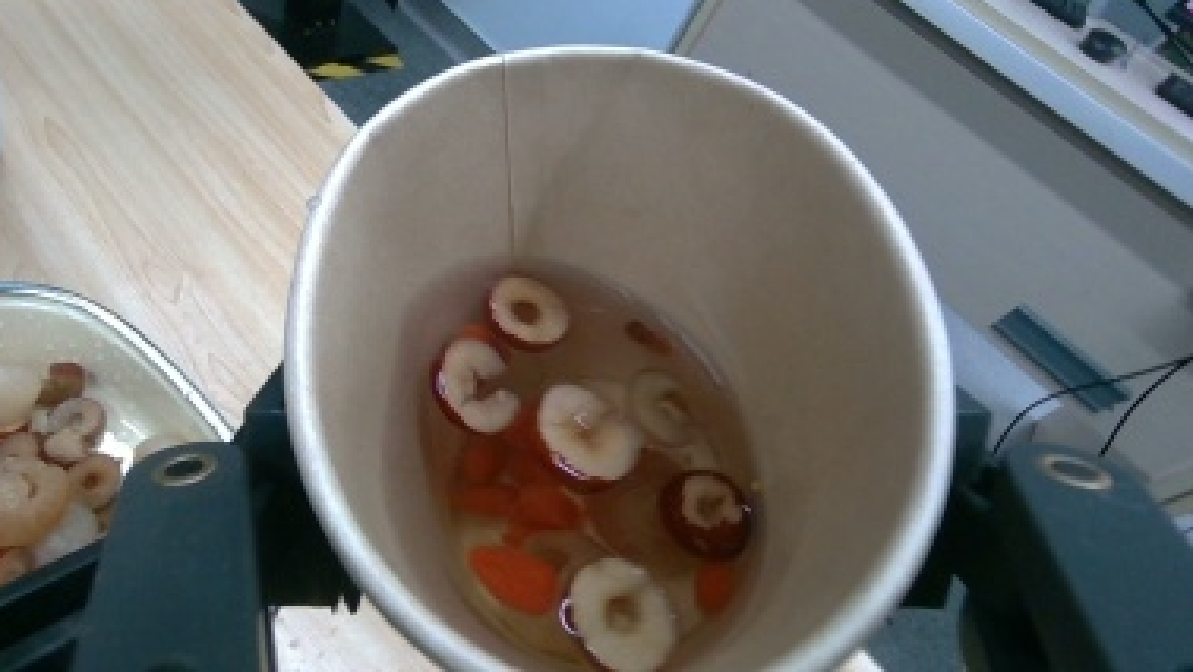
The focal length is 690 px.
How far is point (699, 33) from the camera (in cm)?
140.6
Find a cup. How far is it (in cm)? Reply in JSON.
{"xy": [617, 358], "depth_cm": 12.5}
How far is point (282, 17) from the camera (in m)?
1.622
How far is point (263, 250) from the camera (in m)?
0.412
